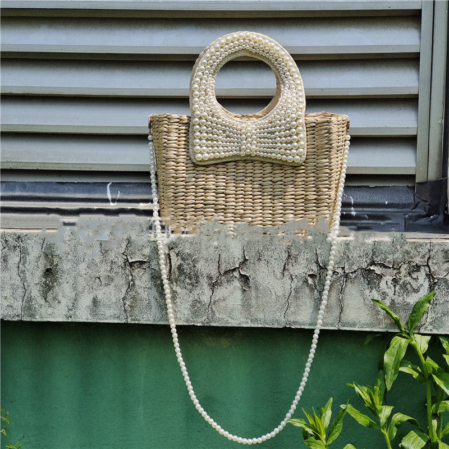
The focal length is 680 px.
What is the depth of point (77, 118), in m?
1.179
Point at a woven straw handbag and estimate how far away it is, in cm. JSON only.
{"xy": [247, 172], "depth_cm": 91.6}
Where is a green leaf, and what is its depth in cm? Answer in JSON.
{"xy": [394, 358], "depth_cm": 83.1}
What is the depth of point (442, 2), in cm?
109.1
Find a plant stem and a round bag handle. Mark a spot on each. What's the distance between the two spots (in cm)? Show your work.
Plant stem: at (428, 390), depth ≈ 85.3 cm
Round bag handle: at (248, 129), depth ≈ 90.0 cm
Gap across the image ≈ 40.2 cm
Depth gap = 90.0 - 85.3 = 4.7 cm
Distance = √(gap across the image² + depth gap²) = √(40.2² + 4.7²) = 40.5 cm
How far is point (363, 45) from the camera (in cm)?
112.9
